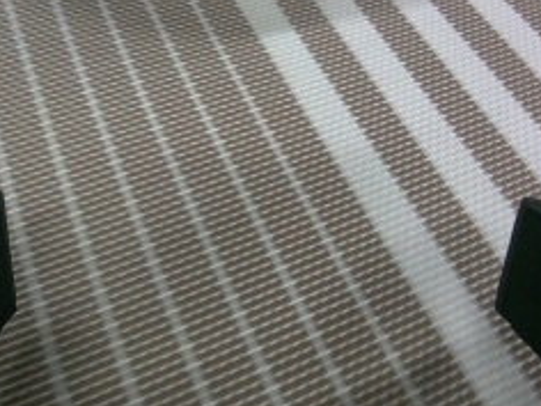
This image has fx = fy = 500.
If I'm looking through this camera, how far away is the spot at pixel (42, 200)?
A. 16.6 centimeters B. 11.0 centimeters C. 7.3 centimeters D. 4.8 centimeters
B
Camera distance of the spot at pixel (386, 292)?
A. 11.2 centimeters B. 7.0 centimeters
A
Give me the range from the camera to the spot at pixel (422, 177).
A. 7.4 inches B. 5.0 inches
B
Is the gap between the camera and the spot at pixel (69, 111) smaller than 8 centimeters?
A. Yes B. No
B
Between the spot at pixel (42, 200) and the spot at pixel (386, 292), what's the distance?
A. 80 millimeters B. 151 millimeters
A
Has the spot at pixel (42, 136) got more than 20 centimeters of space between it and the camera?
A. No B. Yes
A
